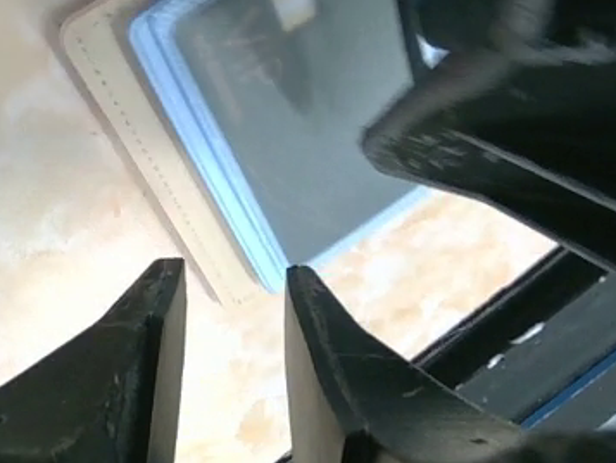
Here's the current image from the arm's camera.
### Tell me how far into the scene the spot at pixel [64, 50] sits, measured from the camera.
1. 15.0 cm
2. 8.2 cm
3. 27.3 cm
1.

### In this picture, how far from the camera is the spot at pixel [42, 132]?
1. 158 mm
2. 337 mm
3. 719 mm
1.

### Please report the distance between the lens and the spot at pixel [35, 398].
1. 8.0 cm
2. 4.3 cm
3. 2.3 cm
1.

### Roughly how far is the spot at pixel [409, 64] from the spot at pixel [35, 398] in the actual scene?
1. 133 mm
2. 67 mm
1.

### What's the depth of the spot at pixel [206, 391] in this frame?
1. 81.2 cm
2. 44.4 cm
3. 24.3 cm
3.

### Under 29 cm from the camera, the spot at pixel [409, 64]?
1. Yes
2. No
1.

